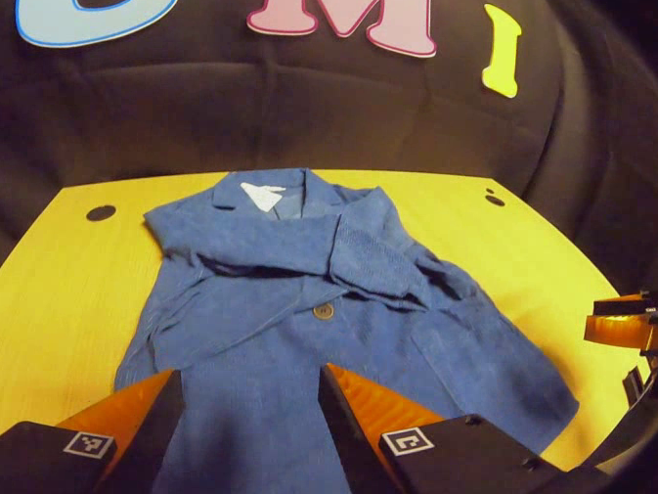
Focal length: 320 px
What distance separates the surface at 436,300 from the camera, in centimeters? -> That's 34.9cm.
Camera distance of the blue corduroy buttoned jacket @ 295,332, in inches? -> The depth is 11.2in.
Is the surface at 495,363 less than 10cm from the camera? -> No.
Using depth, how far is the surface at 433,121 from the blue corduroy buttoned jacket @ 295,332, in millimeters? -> About 601mm.
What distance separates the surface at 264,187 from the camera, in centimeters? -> Approximately 54.4cm.
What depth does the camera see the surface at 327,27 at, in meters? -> It's about 0.420m away.
